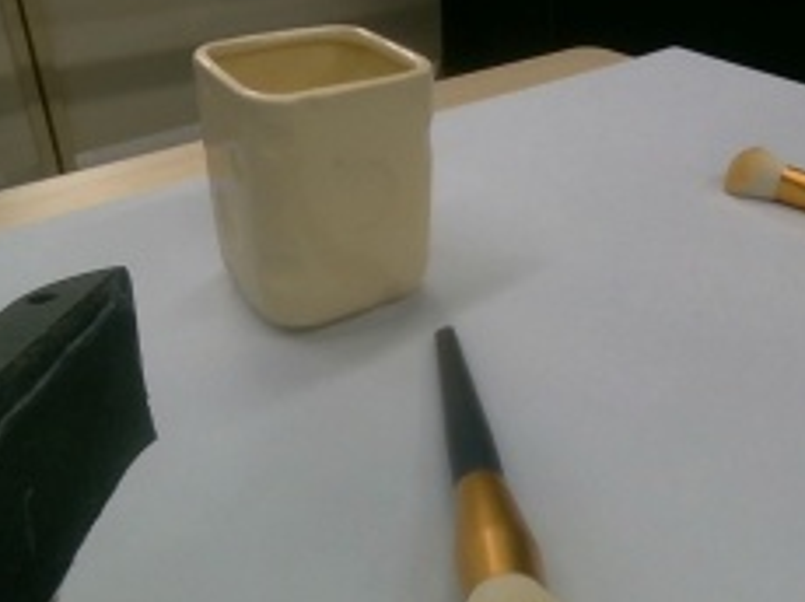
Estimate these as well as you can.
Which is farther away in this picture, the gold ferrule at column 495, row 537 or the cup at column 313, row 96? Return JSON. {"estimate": "cup"}
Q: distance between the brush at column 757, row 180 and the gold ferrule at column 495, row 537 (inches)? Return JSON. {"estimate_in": 12.2}
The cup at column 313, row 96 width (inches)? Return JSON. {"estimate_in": 3.7}
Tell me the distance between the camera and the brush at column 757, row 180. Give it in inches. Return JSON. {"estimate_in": 17.3}
